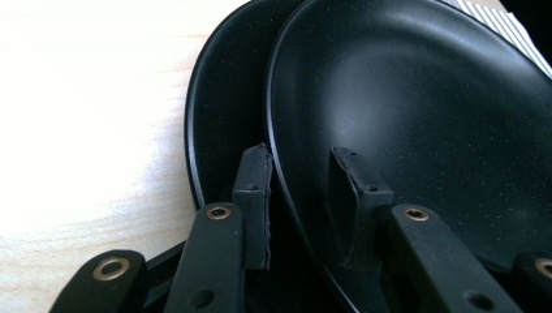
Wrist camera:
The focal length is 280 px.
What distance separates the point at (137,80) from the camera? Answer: 0.140 m
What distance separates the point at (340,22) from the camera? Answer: 0.166 m
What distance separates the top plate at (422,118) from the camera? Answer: 0.173 m
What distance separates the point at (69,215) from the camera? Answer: 0.106 m
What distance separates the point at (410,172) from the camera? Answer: 0.156 m
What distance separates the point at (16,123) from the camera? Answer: 0.111 m
